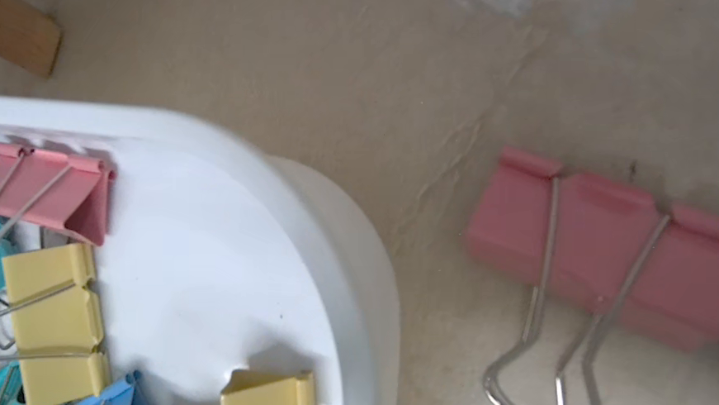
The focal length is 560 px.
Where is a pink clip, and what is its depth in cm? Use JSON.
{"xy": [72, 207], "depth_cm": 18.1}
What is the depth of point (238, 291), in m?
0.177
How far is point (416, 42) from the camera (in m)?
0.148
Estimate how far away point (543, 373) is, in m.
0.141
